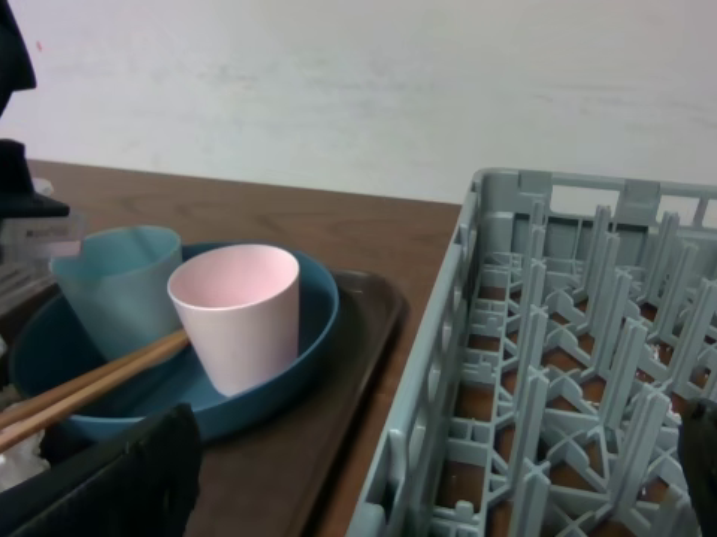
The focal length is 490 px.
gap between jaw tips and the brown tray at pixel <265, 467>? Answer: It's 22.7 centimetres.
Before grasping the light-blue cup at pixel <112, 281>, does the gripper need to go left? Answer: Yes
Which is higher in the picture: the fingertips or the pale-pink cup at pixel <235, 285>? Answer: In the picture, the pale-pink cup at pixel <235, 285> appears higher than the fingertips.
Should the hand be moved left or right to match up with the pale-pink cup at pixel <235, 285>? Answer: Looks like left.
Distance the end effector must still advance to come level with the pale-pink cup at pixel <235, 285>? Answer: Roughly 21.7 centimetres ahead of the tips.
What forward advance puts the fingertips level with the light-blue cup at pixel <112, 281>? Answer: Looks like 18.4 centimetres.
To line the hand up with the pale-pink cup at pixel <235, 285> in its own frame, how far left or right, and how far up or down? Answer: Go 13.1 centimetres left and 7.5 centimetres down.
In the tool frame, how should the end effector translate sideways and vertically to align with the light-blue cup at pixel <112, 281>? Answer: Move 18.9 centimetres left and 5.6 centimetres down.
